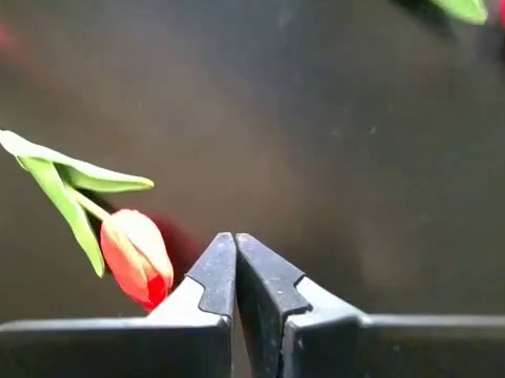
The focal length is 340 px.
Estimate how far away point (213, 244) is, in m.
0.10
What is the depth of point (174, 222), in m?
0.18
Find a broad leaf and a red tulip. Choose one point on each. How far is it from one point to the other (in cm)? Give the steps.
Broad leaf: pixel (40, 167), depth ~ 19.9 cm
Red tulip: pixel (132, 240), depth ~ 16.1 cm
Offset in the image plane ~ 7.2 cm
Depth offset = 19.9 - 16.1 = 3.8 cm
Distance = sqrt(offset in the image plane**2 + depth offset**2) = sqrt(7.2**2 + 3.8**2) = 8.1 cm
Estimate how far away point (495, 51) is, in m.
0.15
